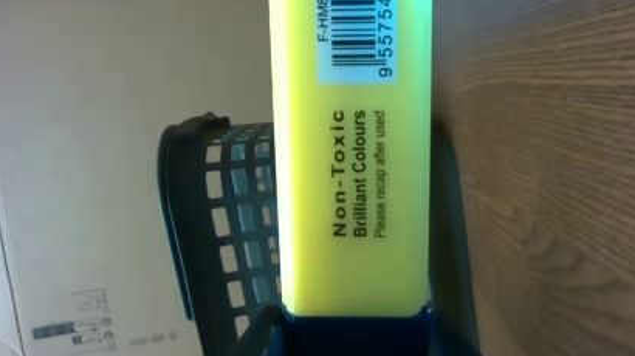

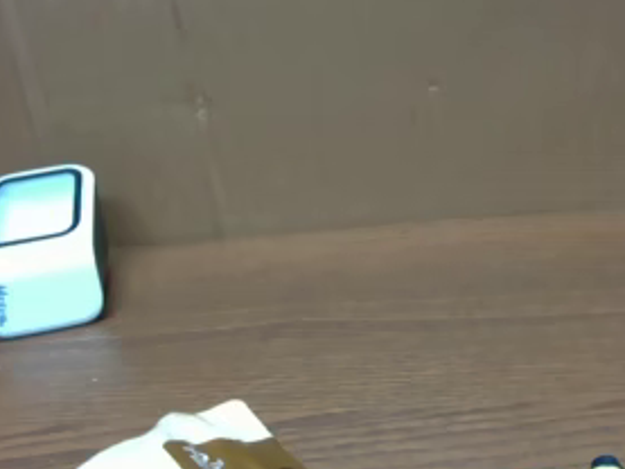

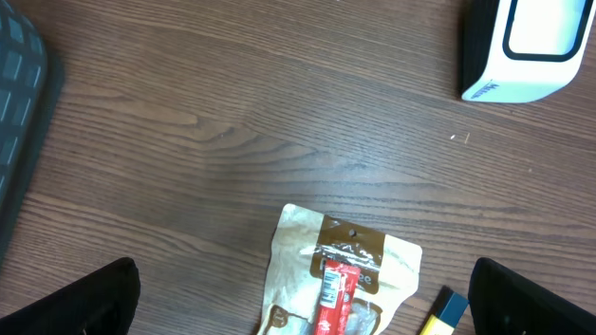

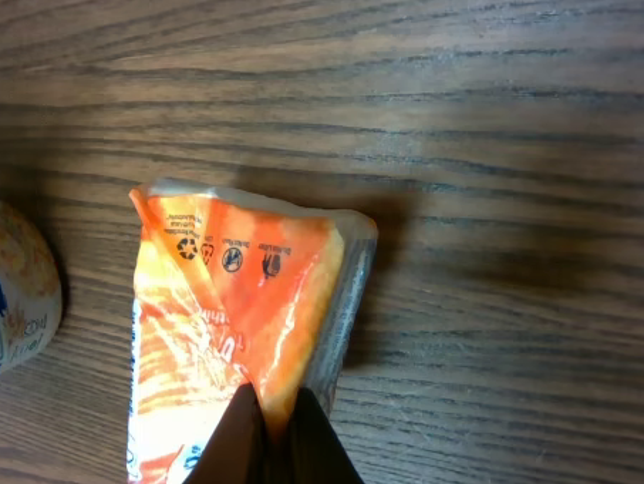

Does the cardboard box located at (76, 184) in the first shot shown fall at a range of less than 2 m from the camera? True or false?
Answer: true
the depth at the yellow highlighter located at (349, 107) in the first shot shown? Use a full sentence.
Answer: The range from the camera to the yellow highlighter located at (349, 107) in the first shot shown is 0.08 m.
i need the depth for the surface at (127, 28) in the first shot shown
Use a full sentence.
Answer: Judging by eye, the surface at (127, 28) in the first shot shown is 0.80 m from the camera.
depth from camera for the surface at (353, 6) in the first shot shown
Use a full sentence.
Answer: The estimated depth of the surface at (353, 6) in the first shot shown from the camera is 0.07 m.
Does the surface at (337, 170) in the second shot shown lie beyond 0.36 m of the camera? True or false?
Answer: true
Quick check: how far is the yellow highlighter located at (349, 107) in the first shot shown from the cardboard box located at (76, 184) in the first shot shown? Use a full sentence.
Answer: The Euclidean distance from the yellow highlighter located at (349, 107) in the first shot shown to the cardboard box located at (76, 184) in the first shot shown measures 0.86 m.
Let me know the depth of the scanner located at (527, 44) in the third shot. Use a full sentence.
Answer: Judging by eye, the scanner located at (527, 44) in the third shot is 0.27 m from the camera.
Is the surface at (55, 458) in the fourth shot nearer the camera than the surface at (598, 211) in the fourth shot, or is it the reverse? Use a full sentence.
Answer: Comparing how far the surface at (55, 458) in the fourth shot and the surface at (598, 211) in the fourth shot are from the camera, the nearer is the surface at (598, 211) in the fourth shot.
